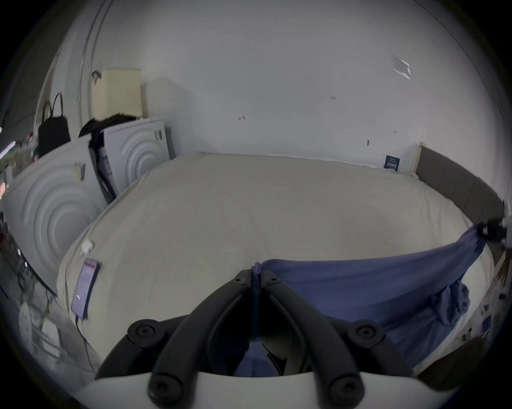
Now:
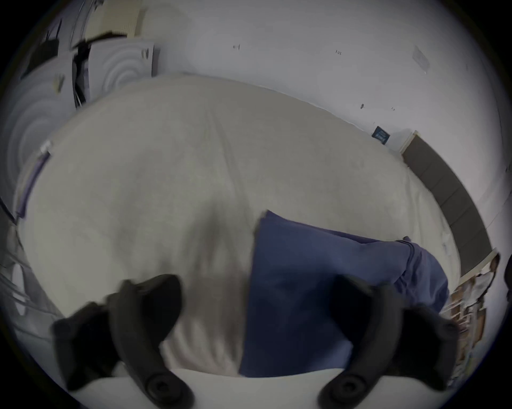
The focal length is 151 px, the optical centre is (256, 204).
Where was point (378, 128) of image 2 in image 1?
[387, 157]
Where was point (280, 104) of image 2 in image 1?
[303, 186]
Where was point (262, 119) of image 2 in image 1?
[298, 225]
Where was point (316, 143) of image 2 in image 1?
[345, 233]
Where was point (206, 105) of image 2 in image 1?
[247, 220]
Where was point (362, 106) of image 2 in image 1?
[368, 143]
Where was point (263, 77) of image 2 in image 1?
[274, 145]
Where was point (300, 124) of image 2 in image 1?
[328, 212]
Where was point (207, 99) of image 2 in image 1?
[243, 207]
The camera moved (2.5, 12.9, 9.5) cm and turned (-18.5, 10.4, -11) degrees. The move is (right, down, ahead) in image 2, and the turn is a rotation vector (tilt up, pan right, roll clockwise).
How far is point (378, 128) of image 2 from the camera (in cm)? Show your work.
Match in image 1: (387, 157)
Lens distortion: too large to triangulate
Estimated depth ≈ 87.9 cm
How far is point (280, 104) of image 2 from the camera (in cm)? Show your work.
Match in image 1: (303, 186)
Lens distortion: too large to triangulate
Estimated depth ≈ 45.8 cm
